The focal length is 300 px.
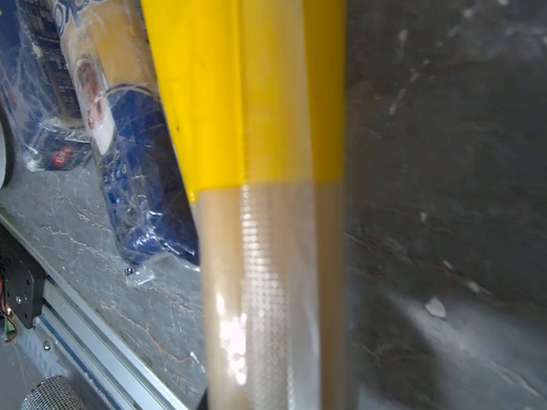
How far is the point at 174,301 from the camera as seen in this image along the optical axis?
20.9 centimetres

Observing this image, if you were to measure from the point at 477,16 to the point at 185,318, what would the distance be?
215mm

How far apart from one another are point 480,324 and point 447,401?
1.44 inches

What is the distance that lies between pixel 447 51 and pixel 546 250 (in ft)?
0.251

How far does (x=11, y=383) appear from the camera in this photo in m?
0.379

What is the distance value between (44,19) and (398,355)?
11.05 inches

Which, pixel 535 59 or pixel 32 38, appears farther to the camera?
pixel 32 38

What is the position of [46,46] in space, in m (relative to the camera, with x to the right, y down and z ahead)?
(-0.146, -0.096, 0.190)

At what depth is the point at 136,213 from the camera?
6.16 inches

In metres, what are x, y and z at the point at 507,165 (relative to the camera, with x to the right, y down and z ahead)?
(0.085, -0.013, 0.107)

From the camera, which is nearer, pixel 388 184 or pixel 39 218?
pixel 388 184

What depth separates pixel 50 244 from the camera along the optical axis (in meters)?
0.288

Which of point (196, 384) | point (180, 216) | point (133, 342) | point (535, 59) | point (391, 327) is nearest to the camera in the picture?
point (535, 59)

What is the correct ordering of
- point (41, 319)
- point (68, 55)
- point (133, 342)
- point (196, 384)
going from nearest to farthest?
point (68, 55) < point (196, 384) < point (133, 342) < point (41, 319)

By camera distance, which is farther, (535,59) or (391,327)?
(391,327)

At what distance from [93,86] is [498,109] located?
19.6 centimetres

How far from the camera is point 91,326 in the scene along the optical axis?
270 millimetres

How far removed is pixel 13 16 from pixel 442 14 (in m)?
0.244

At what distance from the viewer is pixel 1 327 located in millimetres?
377

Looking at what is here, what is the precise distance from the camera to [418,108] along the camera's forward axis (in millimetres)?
118

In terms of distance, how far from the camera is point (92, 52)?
16.7cm

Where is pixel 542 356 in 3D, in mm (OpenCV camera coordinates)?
(100, 52, 110)

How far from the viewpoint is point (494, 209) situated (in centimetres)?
11.1
